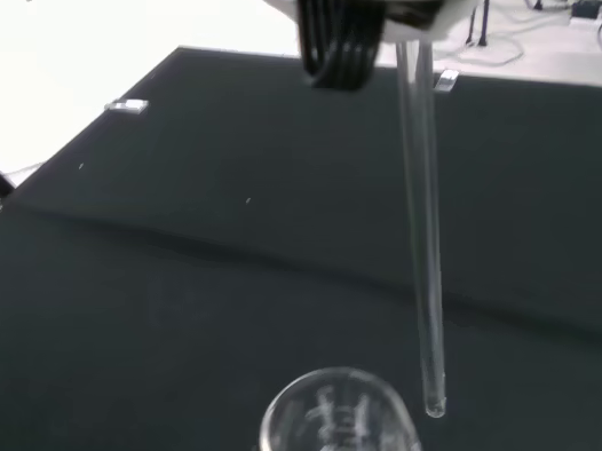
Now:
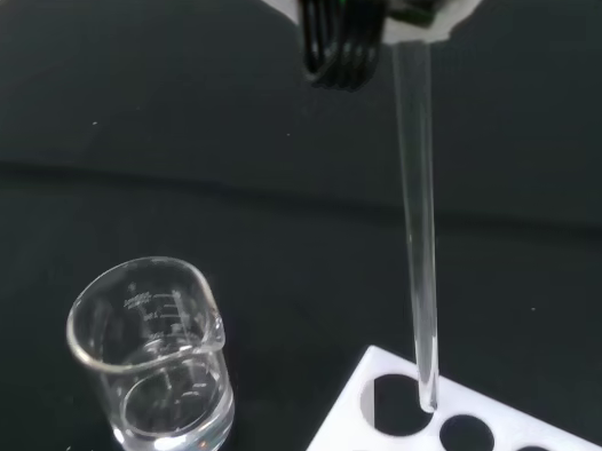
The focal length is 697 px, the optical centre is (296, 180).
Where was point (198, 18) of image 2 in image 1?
[345, 99]
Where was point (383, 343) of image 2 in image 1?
out of view
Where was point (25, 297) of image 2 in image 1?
[184, 378]
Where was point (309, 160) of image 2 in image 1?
[469, 261]
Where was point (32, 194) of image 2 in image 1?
[188, 268]
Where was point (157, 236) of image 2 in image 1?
[313, 327]
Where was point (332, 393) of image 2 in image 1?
out of view
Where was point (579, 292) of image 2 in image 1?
out of view
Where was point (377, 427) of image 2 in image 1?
out of view
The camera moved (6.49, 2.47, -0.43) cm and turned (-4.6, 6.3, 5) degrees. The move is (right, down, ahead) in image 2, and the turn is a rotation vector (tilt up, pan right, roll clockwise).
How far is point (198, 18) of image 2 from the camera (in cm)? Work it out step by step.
In image 1: (345, 99)
Lens distortion: small
With the camera's turn undone = (345, 99) rotated by (4.6, -6.3, -5) degrees = (259, 41)
Disparity in x = 259 - 198 = 61 px
Pixels from centre = 259 - 296 = -37 px
Depth = (focal length * move right - pixels from centre * move ahead) / disparity = (697 * 6.49 - (-37) * (-0.43)) / 61 = (4523.53 - 15.91) / 61 = 4507.62 / 61 = 73.9 cm
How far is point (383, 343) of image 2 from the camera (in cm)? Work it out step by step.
In image 1: out of view, so can't triangulate
Depth: about 42.3 cm
